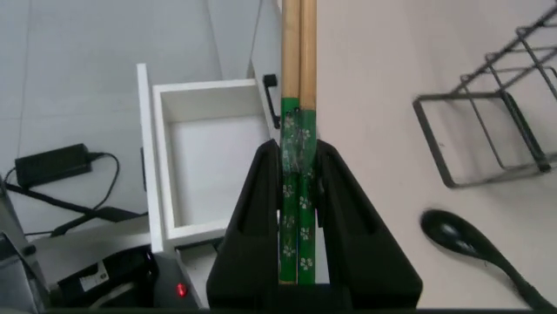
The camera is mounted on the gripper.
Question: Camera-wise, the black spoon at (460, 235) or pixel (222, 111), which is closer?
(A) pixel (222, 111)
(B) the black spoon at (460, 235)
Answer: (B) the black spoon at (460, 235)

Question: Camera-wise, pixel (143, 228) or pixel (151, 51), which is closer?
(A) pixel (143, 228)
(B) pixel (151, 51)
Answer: (A) pixel (143, 228)

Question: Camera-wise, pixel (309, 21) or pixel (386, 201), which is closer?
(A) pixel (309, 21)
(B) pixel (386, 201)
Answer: (A) pixel (309, 21)

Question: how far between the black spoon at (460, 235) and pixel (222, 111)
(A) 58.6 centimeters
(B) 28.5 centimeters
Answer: (A) 58.6 centimeters

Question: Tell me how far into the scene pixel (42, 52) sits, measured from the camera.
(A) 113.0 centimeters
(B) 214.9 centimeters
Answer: (A) 113.0 centimeters

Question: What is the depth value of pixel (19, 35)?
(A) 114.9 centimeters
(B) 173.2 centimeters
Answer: (A) 114.9 centimeters

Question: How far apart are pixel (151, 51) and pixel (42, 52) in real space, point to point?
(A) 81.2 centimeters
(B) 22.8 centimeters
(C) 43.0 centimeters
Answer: (C) 43.0 centimeters

